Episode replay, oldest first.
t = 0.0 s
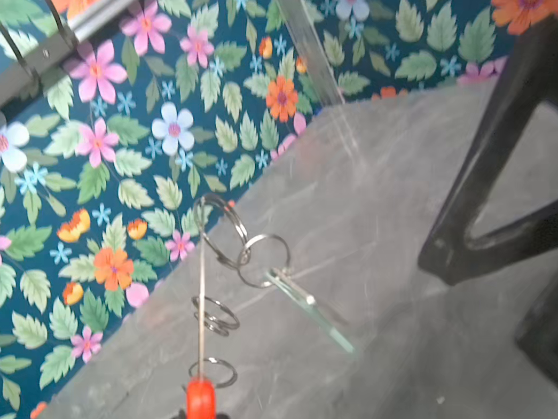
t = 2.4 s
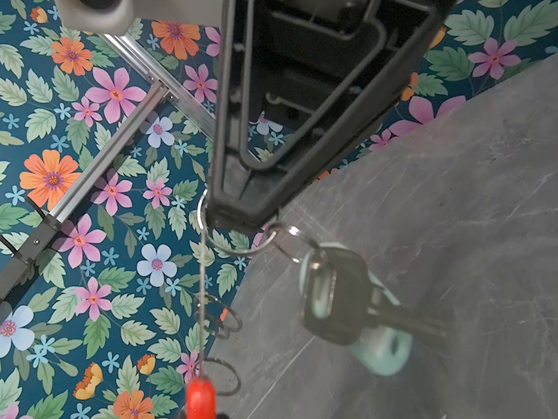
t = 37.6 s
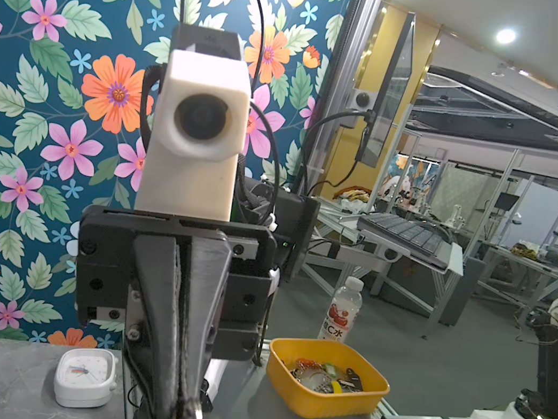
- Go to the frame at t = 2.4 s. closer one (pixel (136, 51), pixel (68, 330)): Pixel (68, 330)
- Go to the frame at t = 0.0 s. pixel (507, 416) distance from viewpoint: 28 cm
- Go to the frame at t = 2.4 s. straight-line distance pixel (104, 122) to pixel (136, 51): 18 cm
